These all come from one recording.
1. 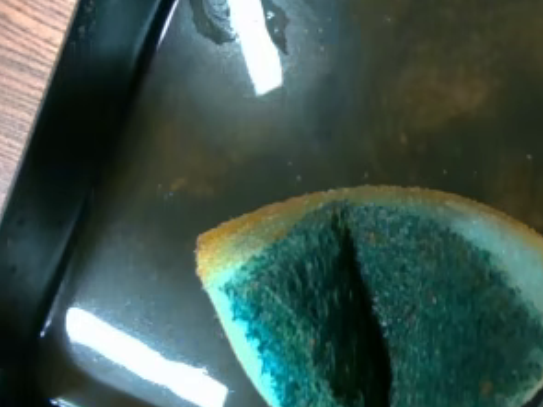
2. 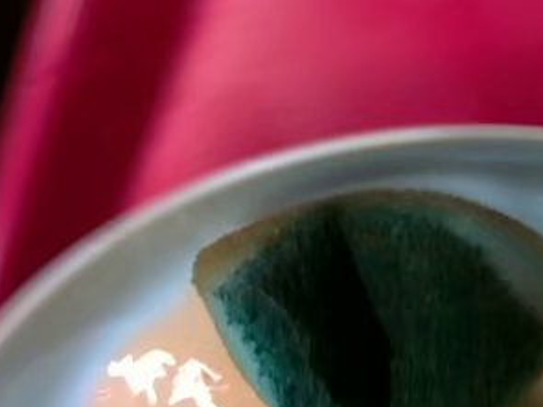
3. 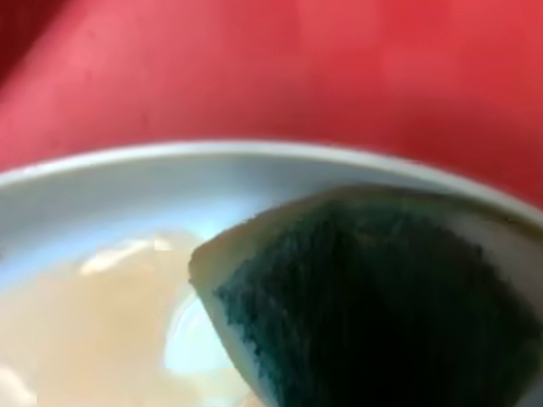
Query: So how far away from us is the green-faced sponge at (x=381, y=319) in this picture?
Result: Around 7.5 cm
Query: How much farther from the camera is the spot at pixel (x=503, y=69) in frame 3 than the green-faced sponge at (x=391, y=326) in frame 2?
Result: 2.3 cm
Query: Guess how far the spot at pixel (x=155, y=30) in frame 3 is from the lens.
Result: Around 9.4 cm
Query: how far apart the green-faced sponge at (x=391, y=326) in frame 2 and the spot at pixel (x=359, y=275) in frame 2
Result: Around 0.8 cm
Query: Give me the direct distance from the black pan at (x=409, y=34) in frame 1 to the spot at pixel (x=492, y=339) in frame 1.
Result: Around 16.1 cm
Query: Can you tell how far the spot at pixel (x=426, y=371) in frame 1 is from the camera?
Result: Around 6.8 cm
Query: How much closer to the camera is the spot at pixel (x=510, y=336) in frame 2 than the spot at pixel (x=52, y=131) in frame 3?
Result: 2.4 cm
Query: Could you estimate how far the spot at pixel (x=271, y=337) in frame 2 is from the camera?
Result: Around 7.4 cm
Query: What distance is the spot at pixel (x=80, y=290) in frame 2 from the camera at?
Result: Around 10.0 cm
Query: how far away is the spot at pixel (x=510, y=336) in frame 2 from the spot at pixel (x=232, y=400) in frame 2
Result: Around 4.8 cm
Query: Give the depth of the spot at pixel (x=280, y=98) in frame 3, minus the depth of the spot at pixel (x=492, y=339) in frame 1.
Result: 2.8 cm
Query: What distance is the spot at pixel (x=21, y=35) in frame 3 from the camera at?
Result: Around 9.4 cm
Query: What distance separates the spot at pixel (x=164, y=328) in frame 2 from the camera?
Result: Around 10.0 cm
